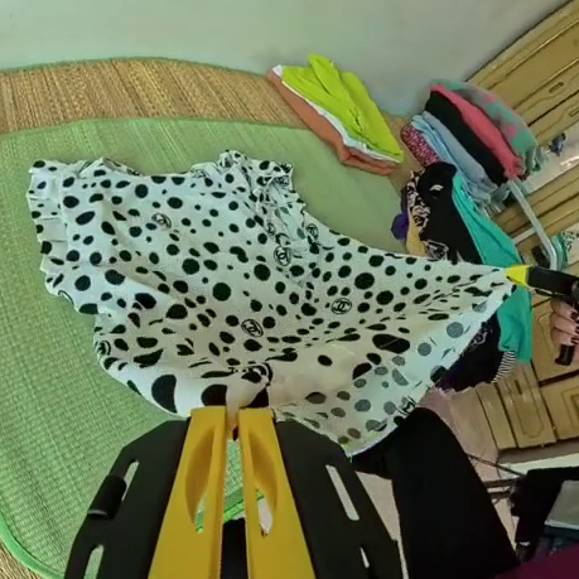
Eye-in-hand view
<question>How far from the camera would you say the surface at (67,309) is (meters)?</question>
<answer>0.368 meters</answer>
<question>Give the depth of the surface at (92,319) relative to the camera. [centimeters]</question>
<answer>37.9 centimeters</answer>
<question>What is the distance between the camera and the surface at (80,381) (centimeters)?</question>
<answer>33.1 centimeters</answer>
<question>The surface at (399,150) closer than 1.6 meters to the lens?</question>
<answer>yes</answer>
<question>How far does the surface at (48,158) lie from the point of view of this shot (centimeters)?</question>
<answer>46.6 centimeters</answer>
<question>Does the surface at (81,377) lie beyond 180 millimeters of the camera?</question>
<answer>yes</answer>
